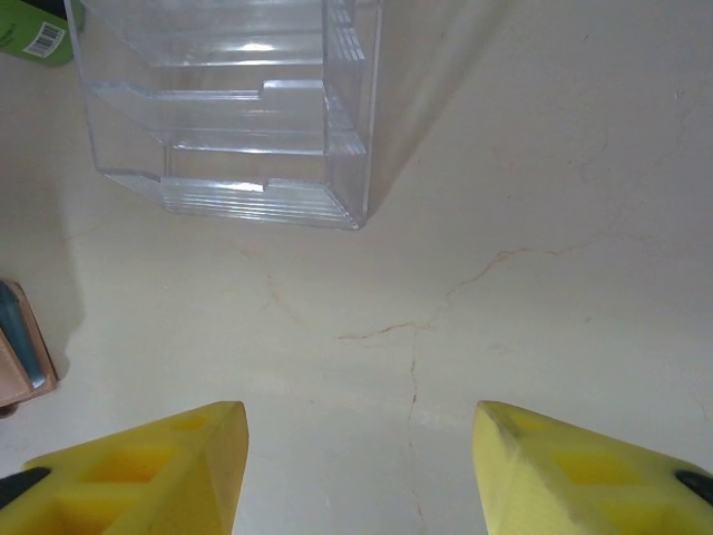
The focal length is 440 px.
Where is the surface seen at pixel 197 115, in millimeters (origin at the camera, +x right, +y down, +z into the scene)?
(-75, -73, 209)

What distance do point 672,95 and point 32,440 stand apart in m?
0.386

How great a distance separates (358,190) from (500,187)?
0.060 m

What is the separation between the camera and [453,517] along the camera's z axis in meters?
0.203

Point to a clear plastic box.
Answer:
(222, 112)

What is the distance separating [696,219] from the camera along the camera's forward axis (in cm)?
15.8

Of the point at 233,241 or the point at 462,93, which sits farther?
the point at 233,241

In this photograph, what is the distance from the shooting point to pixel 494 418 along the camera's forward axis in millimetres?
81

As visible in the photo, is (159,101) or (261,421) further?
(261,421)

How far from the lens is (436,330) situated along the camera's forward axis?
0.630 feet

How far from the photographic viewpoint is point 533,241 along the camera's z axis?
17.5cm

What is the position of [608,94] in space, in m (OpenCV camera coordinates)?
(0.094, -0.064, 0.160)

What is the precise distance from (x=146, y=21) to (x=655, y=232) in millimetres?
245

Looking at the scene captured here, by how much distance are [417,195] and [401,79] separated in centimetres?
4.8

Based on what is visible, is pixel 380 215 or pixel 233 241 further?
pixel 233 241

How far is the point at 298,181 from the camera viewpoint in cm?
20.1

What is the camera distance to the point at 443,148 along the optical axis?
0.180m

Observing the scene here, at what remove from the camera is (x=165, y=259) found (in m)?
0.229
